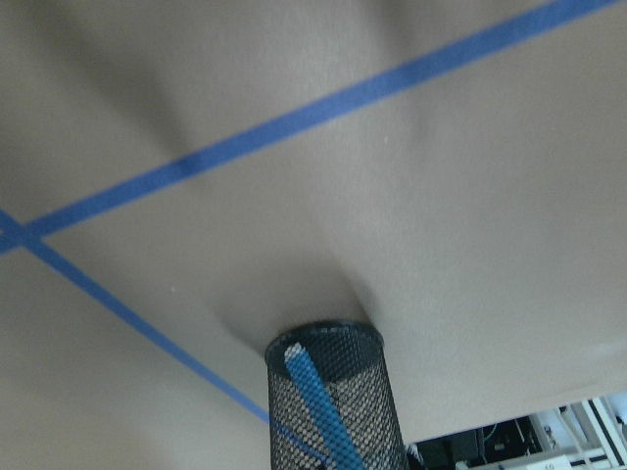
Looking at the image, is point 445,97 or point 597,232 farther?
point 597,232

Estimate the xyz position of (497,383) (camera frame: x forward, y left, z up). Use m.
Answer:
(0.391, -0.159, -0.130)

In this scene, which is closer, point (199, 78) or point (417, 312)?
point (199, 78)

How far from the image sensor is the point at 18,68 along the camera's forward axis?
0.150 m

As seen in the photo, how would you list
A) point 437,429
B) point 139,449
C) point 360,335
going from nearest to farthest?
point 360,335 < point 139,449 < point 437,429

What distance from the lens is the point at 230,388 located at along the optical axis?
345mm

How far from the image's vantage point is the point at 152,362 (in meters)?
0.304

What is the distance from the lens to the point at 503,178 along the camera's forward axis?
21.1cm

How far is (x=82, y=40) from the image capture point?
14.5 cm

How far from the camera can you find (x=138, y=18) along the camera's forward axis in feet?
0.467

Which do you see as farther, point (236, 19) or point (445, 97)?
point (445, 97)

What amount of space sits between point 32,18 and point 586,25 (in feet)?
0.605

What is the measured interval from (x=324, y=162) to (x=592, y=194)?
5.46 inches

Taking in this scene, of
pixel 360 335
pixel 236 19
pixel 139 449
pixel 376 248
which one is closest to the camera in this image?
pixel 236 19

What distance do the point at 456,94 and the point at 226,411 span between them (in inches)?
12.28

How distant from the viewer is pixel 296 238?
22.7 cm

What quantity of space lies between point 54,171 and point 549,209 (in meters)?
0.230

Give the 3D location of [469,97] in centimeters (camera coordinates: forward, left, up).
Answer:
(17.6, -6.1, 5.3)

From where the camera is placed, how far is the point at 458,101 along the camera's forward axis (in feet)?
0.582

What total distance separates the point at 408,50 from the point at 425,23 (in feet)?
0.033

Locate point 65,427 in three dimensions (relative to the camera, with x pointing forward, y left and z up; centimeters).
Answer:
(36.4, 20.1, -15.7)

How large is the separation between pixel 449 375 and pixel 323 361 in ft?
0.474

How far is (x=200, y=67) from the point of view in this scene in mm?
156
